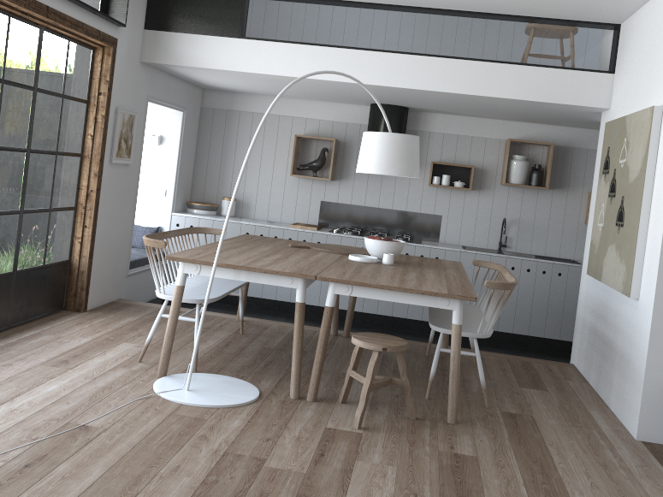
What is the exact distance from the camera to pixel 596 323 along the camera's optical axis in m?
5.84

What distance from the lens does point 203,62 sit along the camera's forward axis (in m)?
6.52

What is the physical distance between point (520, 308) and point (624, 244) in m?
2.67

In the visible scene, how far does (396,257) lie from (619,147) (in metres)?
1.87

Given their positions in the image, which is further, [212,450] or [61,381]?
[61,381]

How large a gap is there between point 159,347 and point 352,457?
211 centimetres

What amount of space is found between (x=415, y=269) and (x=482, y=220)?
298 cm

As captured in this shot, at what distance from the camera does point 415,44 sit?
635 centimetres

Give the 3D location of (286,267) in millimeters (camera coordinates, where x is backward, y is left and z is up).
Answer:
(-4693, 280, -114)

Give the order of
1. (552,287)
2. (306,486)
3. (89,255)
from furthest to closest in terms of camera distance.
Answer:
(552,287)
(89,255)
(306,486)

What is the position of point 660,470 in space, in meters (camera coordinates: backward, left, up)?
(-4.12, -1.75, -1.17)

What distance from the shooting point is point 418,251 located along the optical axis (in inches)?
305

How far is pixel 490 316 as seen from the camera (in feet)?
17.3

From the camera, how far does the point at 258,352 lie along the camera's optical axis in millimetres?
5580

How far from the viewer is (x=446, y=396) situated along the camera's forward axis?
198 inches

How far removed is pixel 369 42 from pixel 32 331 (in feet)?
11.6

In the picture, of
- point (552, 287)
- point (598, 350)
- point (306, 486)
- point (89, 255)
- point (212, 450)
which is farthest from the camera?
point (552, 287)

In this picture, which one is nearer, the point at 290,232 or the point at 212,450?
the point at 212,450

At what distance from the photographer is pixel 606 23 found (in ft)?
19.9

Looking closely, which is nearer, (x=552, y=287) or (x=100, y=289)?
(x=100, y=289)

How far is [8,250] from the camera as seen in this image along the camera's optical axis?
5.22 metres

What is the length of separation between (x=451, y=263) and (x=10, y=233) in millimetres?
3313

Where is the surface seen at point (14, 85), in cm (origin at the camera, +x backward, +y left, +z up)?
(-494, 211, 109)
